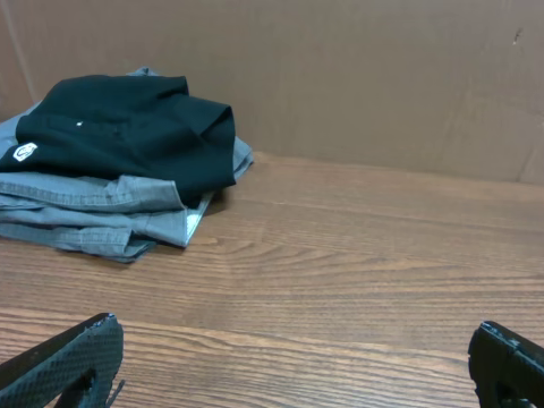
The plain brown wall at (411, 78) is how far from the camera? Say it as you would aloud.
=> Fifty-two centimetres
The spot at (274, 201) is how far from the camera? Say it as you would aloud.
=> Forty-eight centimetres
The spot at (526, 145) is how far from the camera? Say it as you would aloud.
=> Fifty-six centimetres
